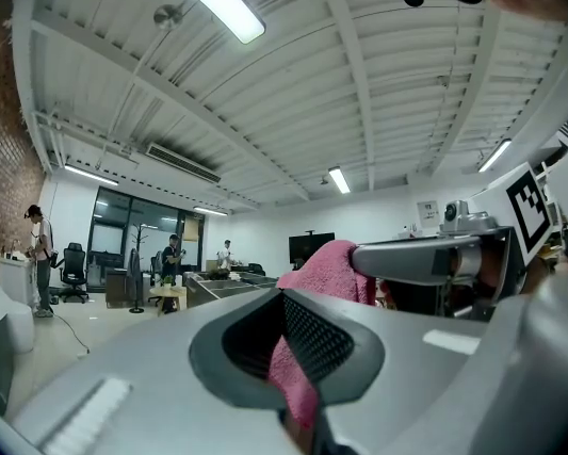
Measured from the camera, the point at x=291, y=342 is 100 millimeters away.
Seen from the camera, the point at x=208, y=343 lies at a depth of 55 millimeters.
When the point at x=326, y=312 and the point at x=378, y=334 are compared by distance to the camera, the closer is the point at x=378, y=334.
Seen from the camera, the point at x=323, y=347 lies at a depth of 75 millimeters.
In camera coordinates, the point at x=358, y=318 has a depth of 73 millimeters.
